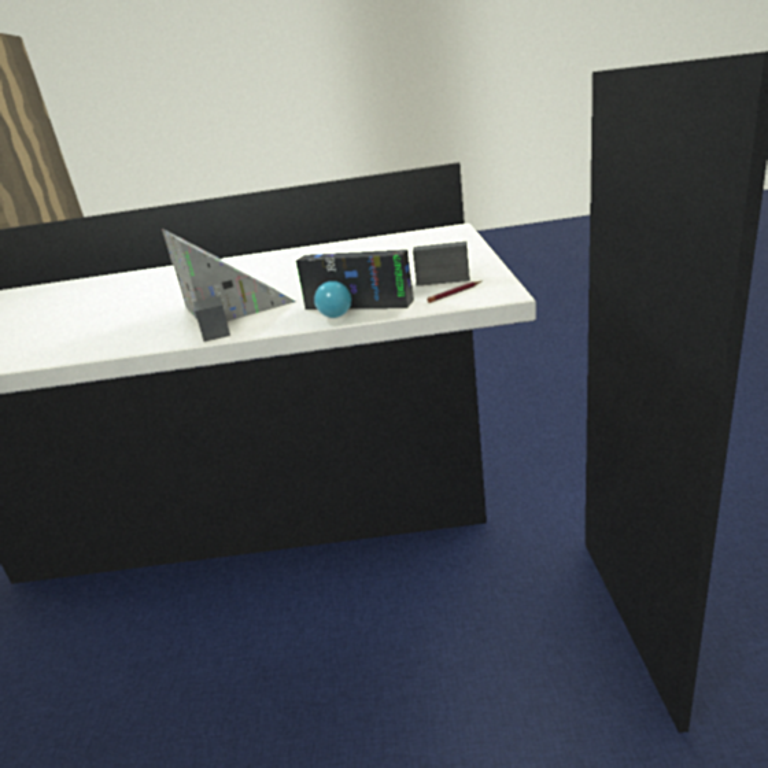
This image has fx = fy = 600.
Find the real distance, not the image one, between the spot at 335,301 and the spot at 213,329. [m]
0.173

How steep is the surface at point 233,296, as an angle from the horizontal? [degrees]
90

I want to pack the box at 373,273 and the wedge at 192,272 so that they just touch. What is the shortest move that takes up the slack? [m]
0.034

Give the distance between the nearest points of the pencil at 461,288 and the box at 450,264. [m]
0.025

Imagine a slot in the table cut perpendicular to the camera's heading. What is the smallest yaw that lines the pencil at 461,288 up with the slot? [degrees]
35

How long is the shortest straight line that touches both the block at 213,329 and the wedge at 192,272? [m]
0.015

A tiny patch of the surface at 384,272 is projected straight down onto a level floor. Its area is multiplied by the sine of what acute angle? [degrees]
0

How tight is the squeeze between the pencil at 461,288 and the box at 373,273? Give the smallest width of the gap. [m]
0.022

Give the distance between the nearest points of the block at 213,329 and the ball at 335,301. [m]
0.123

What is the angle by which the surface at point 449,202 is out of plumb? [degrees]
0

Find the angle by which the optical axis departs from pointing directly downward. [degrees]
64

